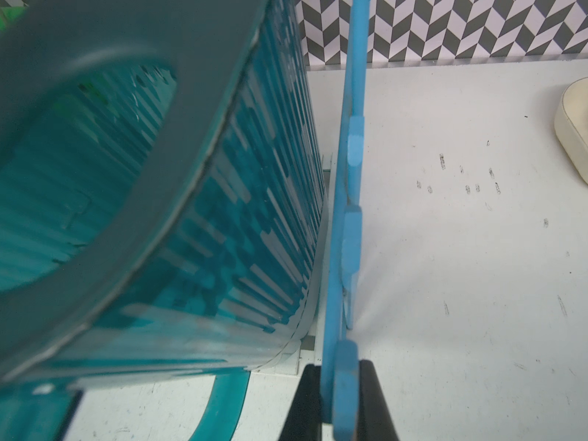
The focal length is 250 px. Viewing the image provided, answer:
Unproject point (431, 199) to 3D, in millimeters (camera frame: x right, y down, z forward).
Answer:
(153, -21, 264)

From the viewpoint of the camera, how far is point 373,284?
0.233 metres

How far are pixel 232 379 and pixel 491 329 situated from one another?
0.229m

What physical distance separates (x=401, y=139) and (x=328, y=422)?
0.310 m

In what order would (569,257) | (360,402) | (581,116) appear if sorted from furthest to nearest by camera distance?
1. (581,116)
2. (569,257)
3. (360,402)

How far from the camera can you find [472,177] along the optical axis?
0.880 ft

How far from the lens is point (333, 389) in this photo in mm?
66

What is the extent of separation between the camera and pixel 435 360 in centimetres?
19.8

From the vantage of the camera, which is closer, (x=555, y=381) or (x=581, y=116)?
(x=555, y=381)

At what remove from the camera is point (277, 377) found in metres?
0.209

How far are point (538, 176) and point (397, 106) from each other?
0.180 meters

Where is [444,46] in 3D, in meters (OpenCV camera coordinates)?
(0.221, -0.237, 0.352)

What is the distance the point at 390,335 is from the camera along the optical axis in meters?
0.212

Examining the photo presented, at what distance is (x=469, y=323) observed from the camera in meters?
0.206

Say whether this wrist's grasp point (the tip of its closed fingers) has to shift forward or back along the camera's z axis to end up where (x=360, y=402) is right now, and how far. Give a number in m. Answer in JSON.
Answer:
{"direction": "back", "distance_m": 0.031}

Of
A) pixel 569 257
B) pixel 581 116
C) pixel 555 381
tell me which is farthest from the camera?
pixel 581 116

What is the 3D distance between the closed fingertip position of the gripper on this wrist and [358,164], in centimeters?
7.3

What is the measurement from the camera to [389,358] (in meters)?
0.204

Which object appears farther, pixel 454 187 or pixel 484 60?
pixel 484 60

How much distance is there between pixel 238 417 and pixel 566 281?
1.024 ft

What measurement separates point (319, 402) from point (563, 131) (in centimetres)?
38.2

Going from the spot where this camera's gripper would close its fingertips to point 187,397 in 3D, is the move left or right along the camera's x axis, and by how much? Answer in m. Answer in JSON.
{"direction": "left", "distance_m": 0.098}

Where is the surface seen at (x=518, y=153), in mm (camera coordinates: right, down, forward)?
(263, -74, 272)

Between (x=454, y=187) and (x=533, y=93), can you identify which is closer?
(x=454, y=187)

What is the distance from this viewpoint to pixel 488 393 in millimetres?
183

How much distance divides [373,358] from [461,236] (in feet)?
0.475

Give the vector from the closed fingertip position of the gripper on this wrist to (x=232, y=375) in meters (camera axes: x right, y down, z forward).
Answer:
(-0.060, 0.073, 0.121)
